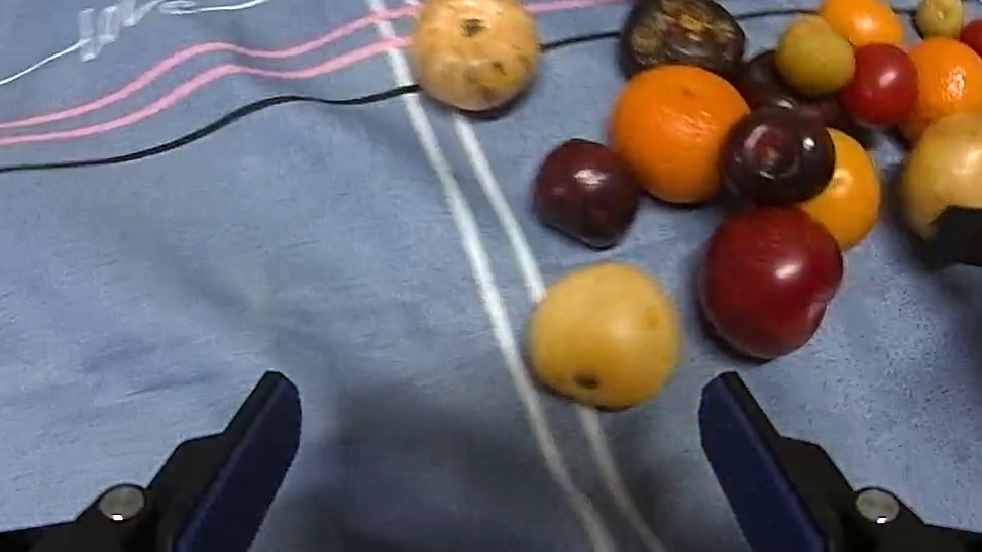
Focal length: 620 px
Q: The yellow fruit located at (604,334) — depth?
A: approximately 14.5cm
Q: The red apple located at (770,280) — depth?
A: approximately 14.7cm
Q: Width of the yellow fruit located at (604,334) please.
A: approximately 3.9cm
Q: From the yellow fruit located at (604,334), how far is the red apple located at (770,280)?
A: approximately 4.6cm
